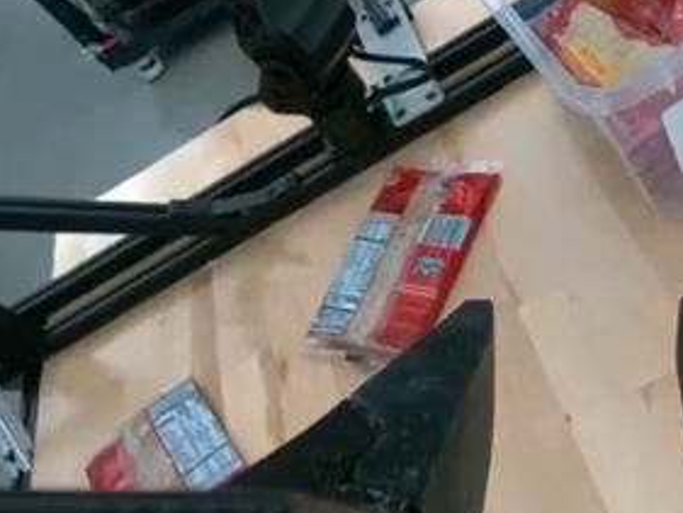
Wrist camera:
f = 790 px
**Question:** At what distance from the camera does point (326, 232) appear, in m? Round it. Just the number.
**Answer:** 0.68

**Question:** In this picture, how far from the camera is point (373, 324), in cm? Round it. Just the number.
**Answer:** 58

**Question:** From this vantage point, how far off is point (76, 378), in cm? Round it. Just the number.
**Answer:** 75

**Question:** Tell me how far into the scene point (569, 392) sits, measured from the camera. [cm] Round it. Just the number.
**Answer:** 47

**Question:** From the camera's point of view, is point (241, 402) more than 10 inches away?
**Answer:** Yes.

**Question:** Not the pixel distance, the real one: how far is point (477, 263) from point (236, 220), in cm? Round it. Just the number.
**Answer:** 24

